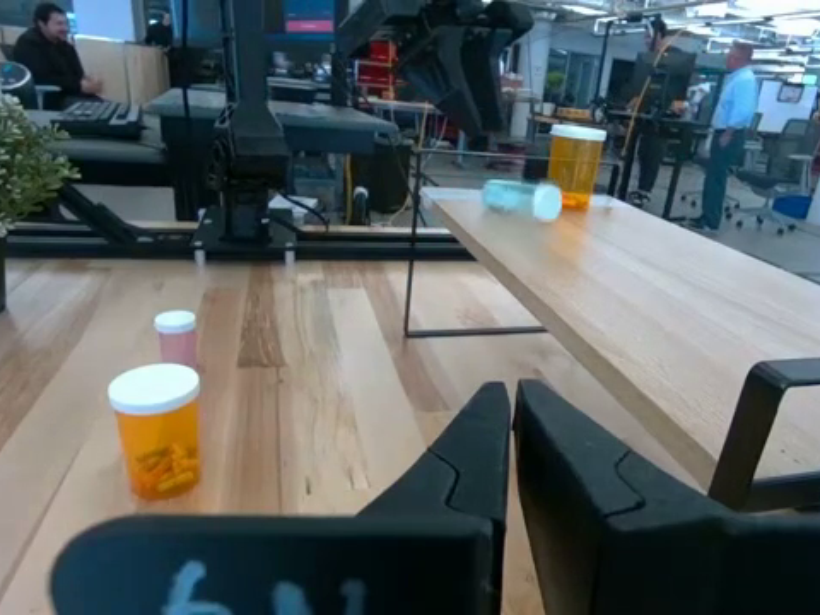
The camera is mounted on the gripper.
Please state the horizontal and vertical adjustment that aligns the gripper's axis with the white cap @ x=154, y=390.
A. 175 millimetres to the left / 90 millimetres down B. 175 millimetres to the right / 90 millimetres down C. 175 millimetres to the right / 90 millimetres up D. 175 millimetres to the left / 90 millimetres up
A.
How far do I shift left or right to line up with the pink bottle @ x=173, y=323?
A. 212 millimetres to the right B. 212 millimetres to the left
B.
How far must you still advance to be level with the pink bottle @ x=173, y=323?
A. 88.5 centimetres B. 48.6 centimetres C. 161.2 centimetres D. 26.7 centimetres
D.
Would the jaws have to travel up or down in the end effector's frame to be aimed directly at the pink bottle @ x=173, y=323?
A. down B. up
A.
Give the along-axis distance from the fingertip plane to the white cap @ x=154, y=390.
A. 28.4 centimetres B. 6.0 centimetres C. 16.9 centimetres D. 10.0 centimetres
C.
